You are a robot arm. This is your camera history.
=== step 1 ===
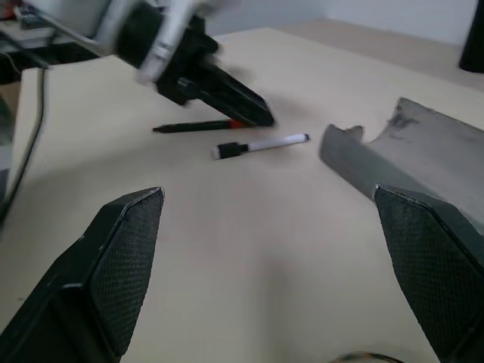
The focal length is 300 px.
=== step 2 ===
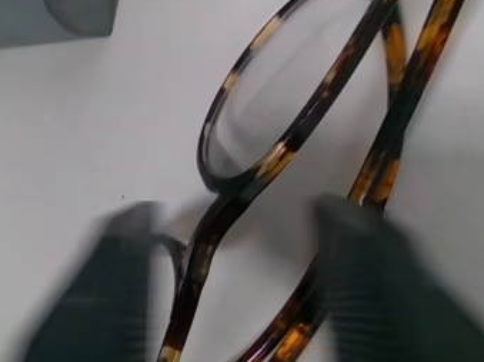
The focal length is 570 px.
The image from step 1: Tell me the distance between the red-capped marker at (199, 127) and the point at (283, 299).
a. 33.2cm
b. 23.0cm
b
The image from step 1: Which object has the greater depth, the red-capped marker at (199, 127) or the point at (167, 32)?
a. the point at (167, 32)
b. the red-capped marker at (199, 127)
b
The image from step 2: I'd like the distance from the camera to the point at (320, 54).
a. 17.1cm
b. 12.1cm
b
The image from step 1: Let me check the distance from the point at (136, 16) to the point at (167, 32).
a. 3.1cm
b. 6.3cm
a
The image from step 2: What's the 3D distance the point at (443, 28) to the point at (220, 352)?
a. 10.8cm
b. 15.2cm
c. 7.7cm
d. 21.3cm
c
